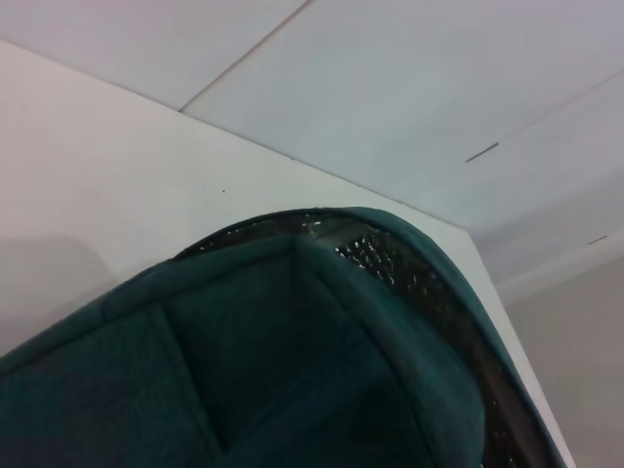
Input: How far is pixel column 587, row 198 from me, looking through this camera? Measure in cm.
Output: Somewhere near 98.9 cm.
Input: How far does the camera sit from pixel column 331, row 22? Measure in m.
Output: 0.432 m, roughly.
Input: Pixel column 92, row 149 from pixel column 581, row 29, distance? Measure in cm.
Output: About 42.3 cm.
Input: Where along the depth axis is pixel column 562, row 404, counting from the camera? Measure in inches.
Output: Roughly 60.6 in from the viewpoint.
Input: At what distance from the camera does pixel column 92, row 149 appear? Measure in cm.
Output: That's 39.2 cm.
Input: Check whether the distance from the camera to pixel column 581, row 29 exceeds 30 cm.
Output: Yes.
